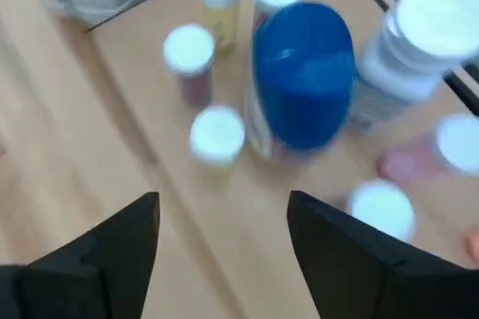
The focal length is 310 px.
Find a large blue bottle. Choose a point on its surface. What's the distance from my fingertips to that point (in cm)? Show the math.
Where the fingertips would meet: at (225, 204), depth ≈ 10.9 cm
Large blue bottle: at (303, 75), depth ≈ 12.1 cm
Ahead = object depth − fingertip depth = 12.1 − 10.9 = 1.2 cm
Right of the fingertips ≈ 3.2 cm
Down from the fingertips ≈ -4.9 cm
Straight-line distance = √(ahead² + right² + down²) = √(1.2² + 3.2² + (-4.9)²) = 6.0 cm
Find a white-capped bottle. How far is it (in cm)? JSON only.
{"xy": [215, 136], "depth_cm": 14.9}
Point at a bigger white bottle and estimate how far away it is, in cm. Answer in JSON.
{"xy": [420, 37], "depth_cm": 12.6}
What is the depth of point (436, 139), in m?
0.142
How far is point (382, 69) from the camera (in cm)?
14.6
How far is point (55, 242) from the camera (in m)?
0.251
